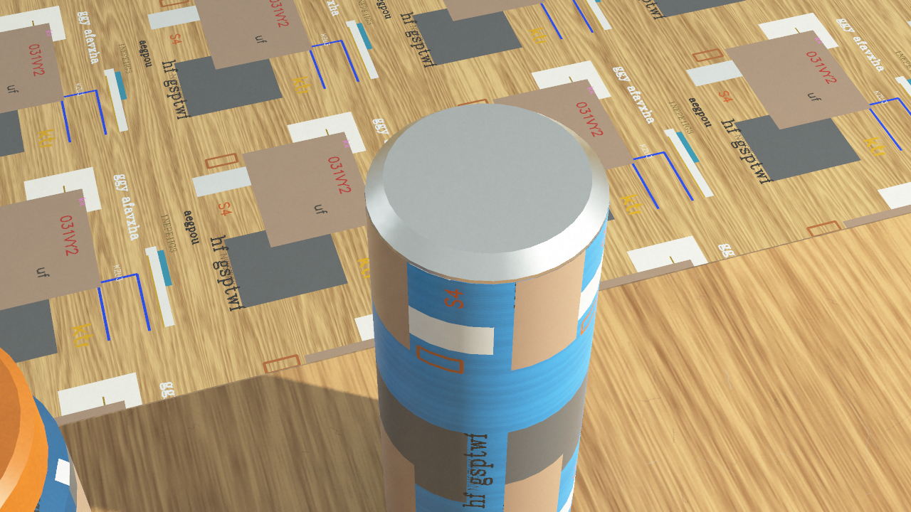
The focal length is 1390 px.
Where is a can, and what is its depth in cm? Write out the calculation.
Location: (483, 306)
Edges: (372, 307), (596, 307)
Apparent size = 596 - 372 = 224 px
Actual size ≈ 5.0 cm
Depth = focal length * actual size / apparent size = 1390 * 5.0 / 224 = 31.0 cm
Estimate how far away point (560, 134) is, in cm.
30.6
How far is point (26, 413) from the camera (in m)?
0.247
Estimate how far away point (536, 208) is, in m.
0.291
